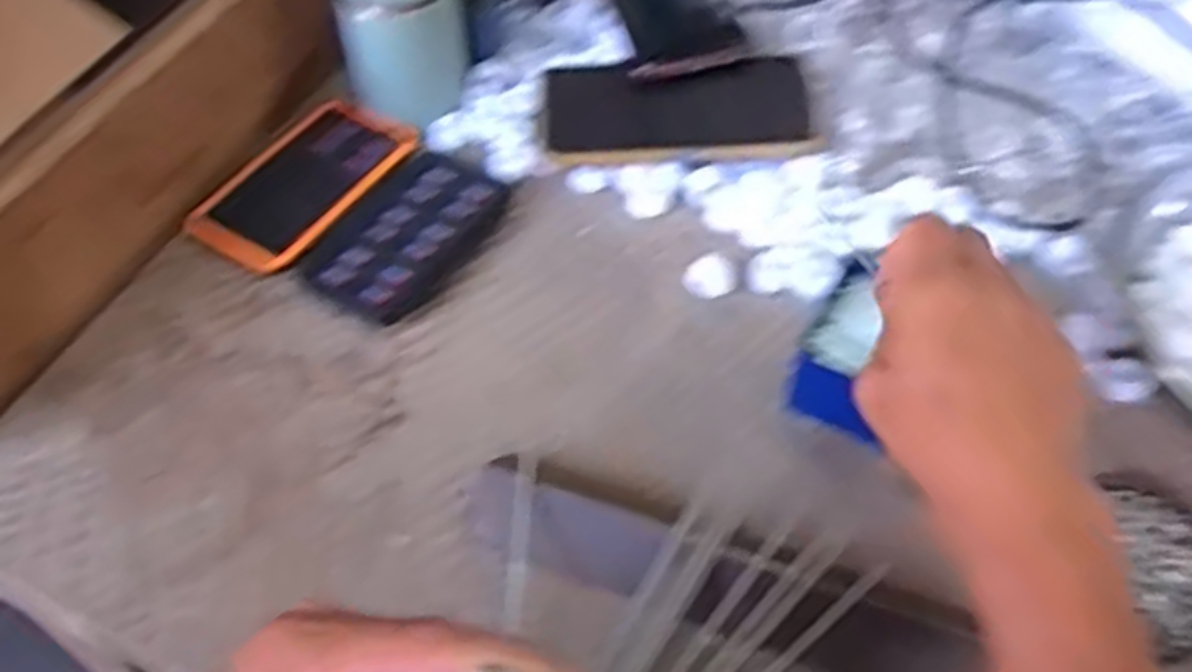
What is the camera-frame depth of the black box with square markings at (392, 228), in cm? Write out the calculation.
Edges: (476, 167), (343, 308)
Physical size parallel to the image plane ~ 11.0 cm
Apparent size = sqrt((476 - 343)**2 + (308 - 167)**2) = 194 px
Focal length ~ 1040 px
Depth = focal length * physical size / apparent size = 1040 * 11.0 / 194 = 59.0 cm
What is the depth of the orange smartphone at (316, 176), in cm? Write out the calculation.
Edges: (221, 254), (381, 116)
Physical size parallel to the image plane ~ 12.4 cm
Apparent size = sqrt((381 - 221)**2 + (254 - 116)**2) = 211 px
Depth = focal length * physical size / apparent size = 1040 * 12.4 / 211 = 61.1 cm
